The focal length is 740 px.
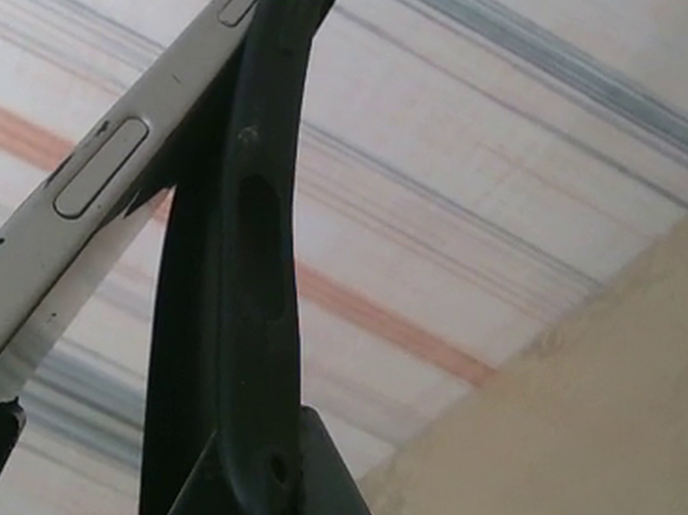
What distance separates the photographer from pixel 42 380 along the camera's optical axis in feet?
2.47

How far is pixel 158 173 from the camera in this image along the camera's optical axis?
3.88 inches

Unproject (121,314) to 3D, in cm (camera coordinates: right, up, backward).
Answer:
(-21.2, -5.5, -69.3)

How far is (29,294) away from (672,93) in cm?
45.2

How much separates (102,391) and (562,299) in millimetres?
470

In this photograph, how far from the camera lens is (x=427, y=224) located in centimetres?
55.6

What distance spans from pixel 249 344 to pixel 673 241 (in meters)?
0.49

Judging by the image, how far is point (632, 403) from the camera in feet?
1.58

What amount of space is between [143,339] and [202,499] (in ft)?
2.18

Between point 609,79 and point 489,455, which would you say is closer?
point 609,79

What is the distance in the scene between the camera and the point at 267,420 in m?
0.08

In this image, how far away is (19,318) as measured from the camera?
8.0cm

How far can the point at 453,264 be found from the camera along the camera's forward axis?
0.58 metres

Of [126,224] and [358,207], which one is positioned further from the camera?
[358,207]

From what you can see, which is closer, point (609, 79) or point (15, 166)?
point (609, 79)

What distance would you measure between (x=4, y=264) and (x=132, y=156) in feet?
0.07

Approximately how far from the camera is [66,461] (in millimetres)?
741

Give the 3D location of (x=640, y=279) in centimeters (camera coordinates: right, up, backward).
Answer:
(19.9, -1.3, -52.7)

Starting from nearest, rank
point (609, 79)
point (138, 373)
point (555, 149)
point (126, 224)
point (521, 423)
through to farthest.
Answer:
point (126, 224) → point (609, 79) → point (555, 149) → point (521, 423) → point (138, 373)

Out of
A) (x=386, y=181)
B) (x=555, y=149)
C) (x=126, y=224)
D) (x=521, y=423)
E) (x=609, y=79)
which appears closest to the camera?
(x=126, y=224)

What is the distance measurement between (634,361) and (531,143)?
6.00 inches

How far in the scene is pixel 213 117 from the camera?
0.351ft

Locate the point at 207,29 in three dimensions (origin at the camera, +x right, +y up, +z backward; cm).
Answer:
(-2.0, 3.3, -10.5)
